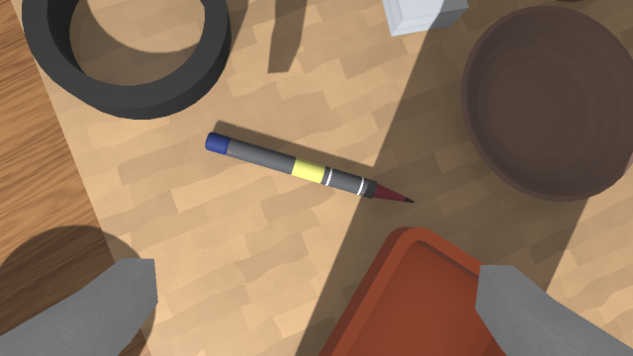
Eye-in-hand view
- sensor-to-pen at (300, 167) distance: 22.7 centimetres
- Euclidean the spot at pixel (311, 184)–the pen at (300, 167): 1.5 centimetres
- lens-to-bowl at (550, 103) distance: 25.6 centimetres
